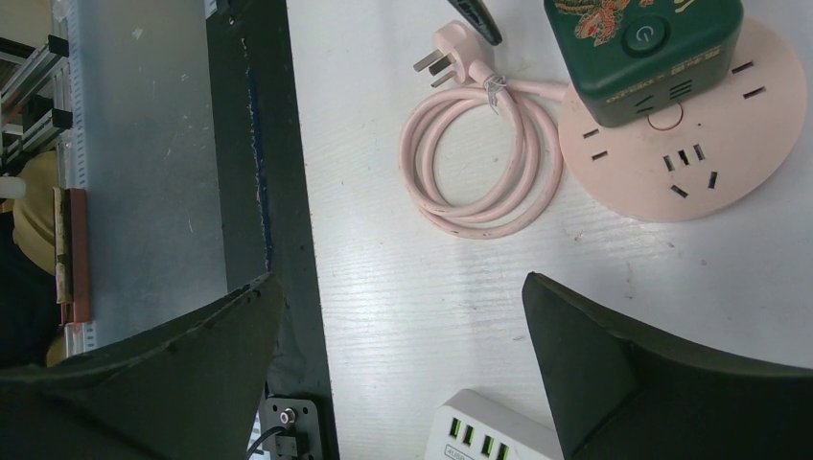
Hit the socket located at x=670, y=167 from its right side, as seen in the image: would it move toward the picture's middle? Yes
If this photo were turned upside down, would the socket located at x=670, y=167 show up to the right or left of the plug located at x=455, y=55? Left
